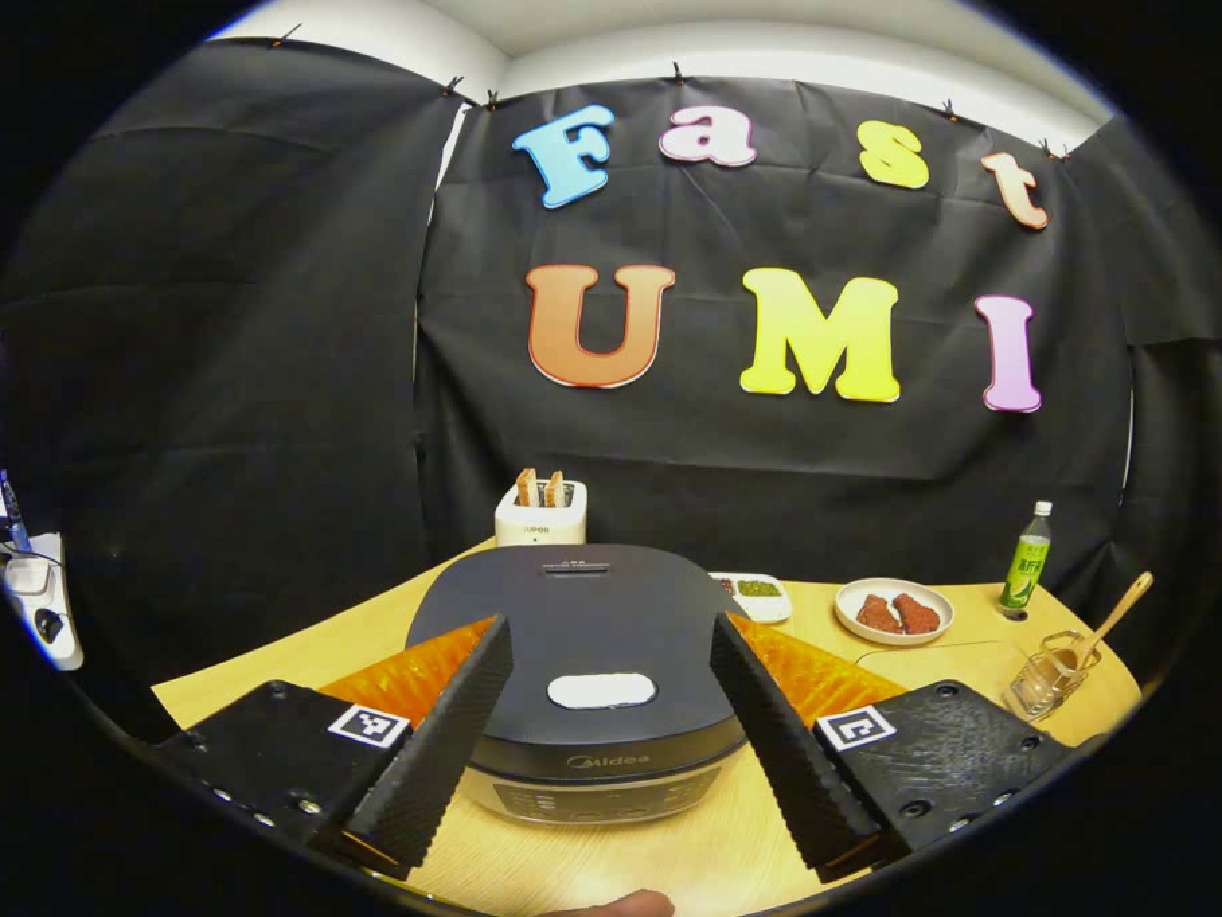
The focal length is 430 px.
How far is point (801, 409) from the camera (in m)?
0.87
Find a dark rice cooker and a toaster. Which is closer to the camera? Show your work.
Dark rice cooker: at (578, 607), depth: about 27.1 cm
Toaster: at (542, 512), depth: about 59.7 cm
Depths: 27.1 < 59.7
Closer: dark rice cooker
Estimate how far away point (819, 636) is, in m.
0.53
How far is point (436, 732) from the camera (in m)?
0.07
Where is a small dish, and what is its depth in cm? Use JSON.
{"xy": [758, 593], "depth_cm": 65.6}
